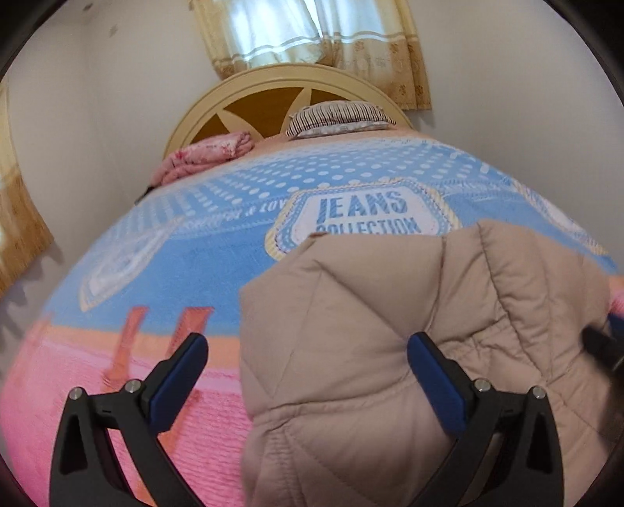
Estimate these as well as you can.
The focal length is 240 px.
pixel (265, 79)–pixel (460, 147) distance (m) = 1.6
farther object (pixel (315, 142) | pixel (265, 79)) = pixel (265, 79)
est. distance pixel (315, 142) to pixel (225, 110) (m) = 0.8
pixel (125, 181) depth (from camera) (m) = 1.6
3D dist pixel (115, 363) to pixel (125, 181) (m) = 2.2
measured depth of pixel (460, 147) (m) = 1.5
